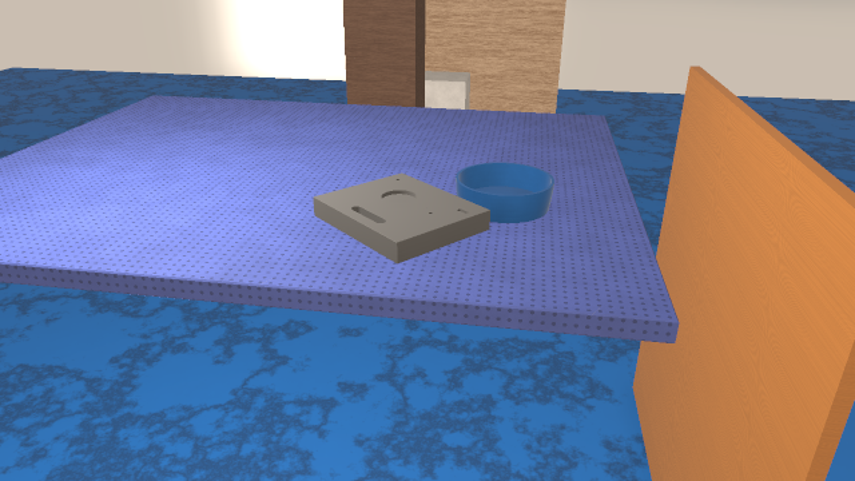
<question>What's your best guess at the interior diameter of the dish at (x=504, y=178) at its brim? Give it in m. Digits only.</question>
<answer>0.137</answer>
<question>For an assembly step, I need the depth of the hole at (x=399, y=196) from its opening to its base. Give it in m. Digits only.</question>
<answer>0.006</answer>
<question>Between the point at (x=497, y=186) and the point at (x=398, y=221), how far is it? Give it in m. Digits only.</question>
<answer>0.246</answer>
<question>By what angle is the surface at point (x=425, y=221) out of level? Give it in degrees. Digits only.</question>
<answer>0</answer>
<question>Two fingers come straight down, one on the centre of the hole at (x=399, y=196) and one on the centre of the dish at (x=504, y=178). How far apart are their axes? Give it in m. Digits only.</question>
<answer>0.161</answer>
